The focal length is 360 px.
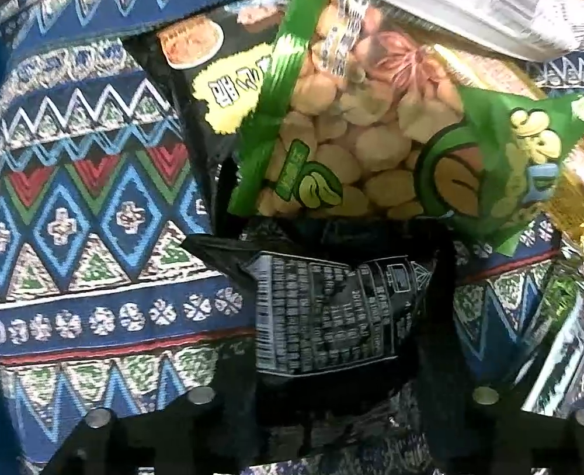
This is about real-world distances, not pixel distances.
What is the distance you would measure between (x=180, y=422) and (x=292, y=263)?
0.048 m

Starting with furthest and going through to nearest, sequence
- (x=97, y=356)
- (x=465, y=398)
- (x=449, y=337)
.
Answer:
(x=97, y=356)
(x=449, y=337)
(x=465, y=398)

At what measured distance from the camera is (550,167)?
0.086m

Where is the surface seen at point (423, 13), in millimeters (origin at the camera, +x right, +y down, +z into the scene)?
(42, -77, 99)

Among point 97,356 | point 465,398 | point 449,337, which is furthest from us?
point 97,356

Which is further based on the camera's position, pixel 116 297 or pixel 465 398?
pixel 116 297

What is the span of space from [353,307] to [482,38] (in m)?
0.107

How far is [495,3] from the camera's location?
3.54 inches

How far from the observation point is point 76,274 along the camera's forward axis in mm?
126

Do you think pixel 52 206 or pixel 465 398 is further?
pixel 52 206

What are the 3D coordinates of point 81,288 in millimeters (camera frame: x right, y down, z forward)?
(-86, 20, 126)

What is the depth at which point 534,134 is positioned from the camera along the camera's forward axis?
0.087 meters

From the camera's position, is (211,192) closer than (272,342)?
No

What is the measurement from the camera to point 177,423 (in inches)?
2.78

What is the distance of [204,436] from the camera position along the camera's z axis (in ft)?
0.228

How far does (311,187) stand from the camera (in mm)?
98

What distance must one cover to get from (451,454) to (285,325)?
50mm

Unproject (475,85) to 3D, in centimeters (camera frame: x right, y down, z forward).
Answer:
(6.9, -5.9, 11.7)

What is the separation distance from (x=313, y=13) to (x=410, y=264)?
0.077 m

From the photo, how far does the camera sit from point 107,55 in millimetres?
143

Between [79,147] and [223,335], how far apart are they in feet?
0.335

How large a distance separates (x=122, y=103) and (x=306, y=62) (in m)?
0.098

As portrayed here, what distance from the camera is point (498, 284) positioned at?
13.6 centimetres
